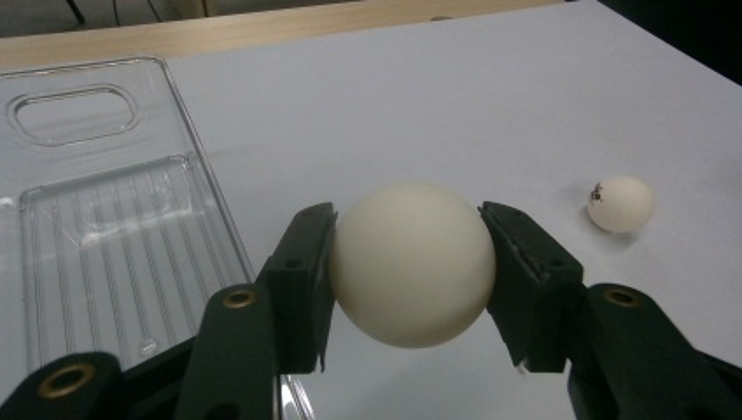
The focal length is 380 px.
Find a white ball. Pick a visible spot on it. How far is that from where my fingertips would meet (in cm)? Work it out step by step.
Where the fingertips would meet: pixel (403, 235), depth ≈ 11.4 cm
White ball: pixel (622, 205), depth ≈ 24.8 cm
Ahead = object depth - fingertip depth = 24.8 - 11.4 = 13.4 cm
Right of the fingertips ≈ 15.5 cm
Down from the fingertips ≈ -1.0 cm
Distance = sqrt(ahead^2 + right^2 + down^2) = sqrt(13.4^2 + 15.5^2 + (-1.0)^2) = 20.5 cm
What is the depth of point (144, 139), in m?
0.26
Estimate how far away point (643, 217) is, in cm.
24.9
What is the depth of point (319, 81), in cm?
32.8
